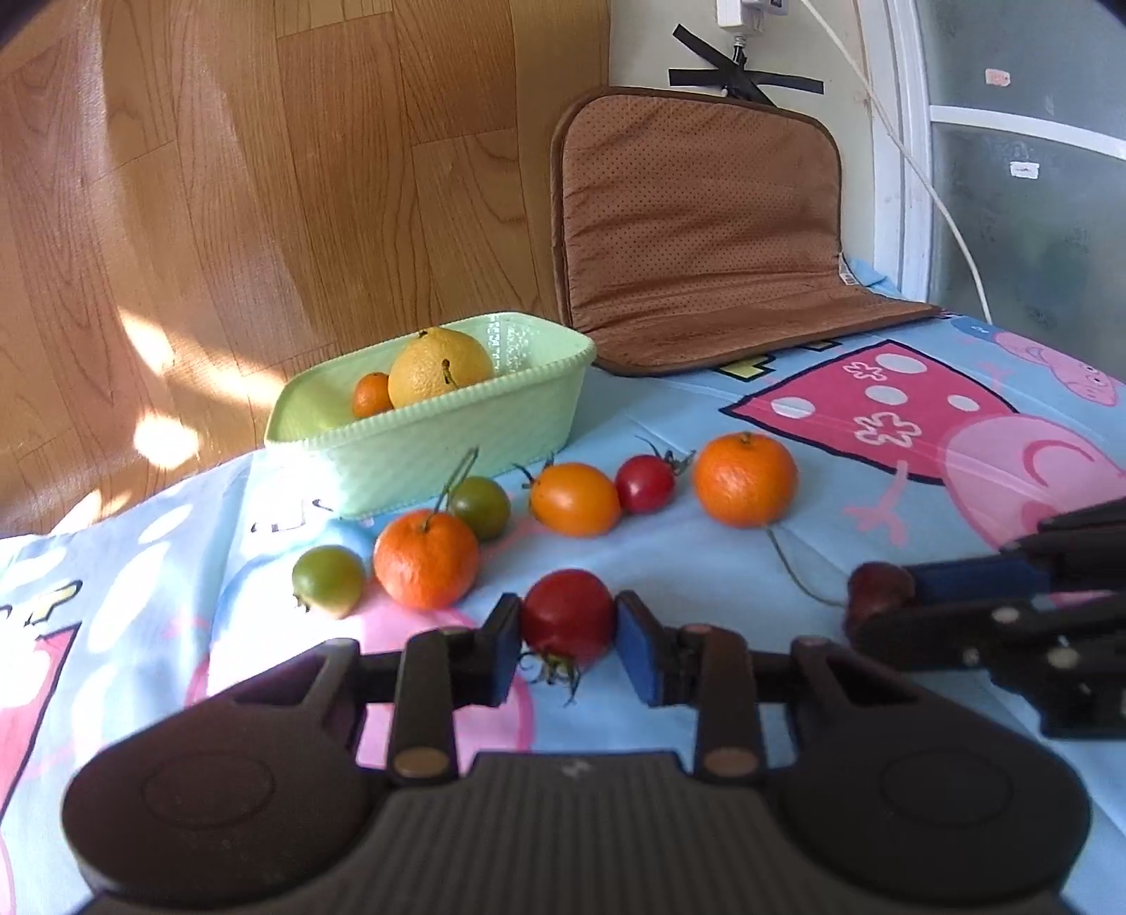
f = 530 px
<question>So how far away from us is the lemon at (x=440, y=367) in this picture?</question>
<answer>Approximately 11.5 inches</answer>
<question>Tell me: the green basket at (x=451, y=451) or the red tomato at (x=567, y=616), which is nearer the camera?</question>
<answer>The red tomato</answer>
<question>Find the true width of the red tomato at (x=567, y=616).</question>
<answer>Approximately 1.1 inches</answer>
